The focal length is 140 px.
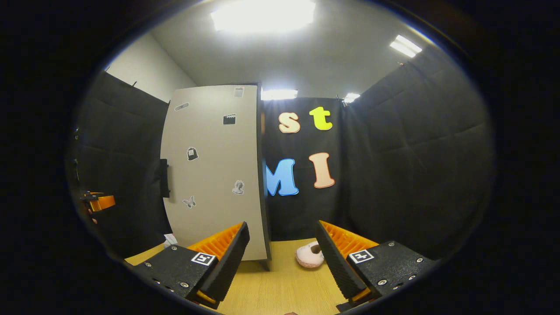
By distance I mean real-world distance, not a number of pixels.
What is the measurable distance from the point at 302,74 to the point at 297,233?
2579 mm

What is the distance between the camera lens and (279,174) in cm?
99.8

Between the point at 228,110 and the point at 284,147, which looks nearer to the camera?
the point at 228,110

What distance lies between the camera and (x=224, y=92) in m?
0.35

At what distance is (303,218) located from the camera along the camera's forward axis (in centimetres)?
91.2

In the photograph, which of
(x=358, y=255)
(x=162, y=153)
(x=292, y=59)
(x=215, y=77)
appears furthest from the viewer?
(x=215, y=77)

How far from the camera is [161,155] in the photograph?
0.30 m

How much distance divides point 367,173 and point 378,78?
89.15 inches

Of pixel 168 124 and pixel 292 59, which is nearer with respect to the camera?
pixel 168 124

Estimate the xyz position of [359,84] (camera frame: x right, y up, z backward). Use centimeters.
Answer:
(148.0, 162.3, -192.8)

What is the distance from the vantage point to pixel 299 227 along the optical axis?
89.5 centimetres

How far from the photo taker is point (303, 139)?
1082 millimetres

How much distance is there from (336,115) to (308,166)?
24.48 inches

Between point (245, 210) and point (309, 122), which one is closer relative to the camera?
point (245, 210)

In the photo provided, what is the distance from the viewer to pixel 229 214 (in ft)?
0.99

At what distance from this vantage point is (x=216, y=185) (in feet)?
1.02

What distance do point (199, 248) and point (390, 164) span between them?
3.081 ft

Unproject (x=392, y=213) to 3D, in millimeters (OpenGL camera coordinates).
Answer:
(657, -354, -568)

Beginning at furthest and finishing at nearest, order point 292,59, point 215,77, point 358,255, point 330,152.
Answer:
1. point 215,77
2. point 292,59
3. point 330,152
4. point 358,255

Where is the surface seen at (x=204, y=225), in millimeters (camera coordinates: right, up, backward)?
(-201, -192, -291)

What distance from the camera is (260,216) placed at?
31.0cm

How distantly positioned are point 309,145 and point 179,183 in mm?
937

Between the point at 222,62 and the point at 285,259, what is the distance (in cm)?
295.2
